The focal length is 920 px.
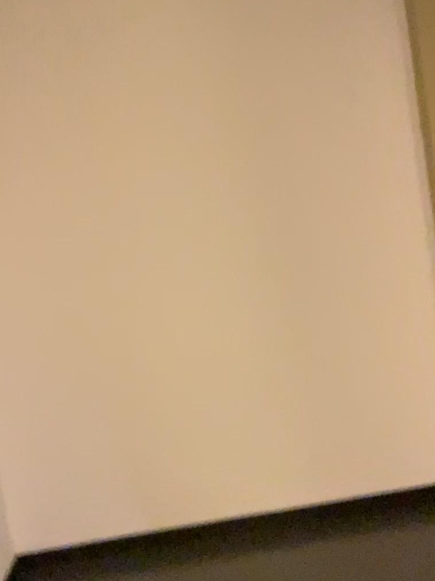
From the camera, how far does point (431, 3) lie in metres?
4.42

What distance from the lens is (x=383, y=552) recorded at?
4.13 m

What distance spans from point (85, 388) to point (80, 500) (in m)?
0.56

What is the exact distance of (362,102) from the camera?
14.8 feet

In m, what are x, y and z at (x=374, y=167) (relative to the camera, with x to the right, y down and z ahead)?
(0.77, -0.60, 4.54)

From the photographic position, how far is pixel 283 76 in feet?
14.8

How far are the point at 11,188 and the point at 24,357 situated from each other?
32.1 inches

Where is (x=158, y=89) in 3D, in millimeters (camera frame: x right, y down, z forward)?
(-283, -964, 4468)

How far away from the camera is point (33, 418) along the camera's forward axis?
4.47 m

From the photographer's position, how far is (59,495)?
4.50 meters

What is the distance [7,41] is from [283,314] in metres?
1.86

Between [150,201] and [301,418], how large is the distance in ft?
4.24

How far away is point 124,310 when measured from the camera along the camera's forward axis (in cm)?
449

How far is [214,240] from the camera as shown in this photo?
4.50m

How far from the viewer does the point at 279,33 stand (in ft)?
14.7

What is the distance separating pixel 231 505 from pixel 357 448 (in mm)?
681

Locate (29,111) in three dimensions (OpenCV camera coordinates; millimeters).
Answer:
(-901, -856, 4430)
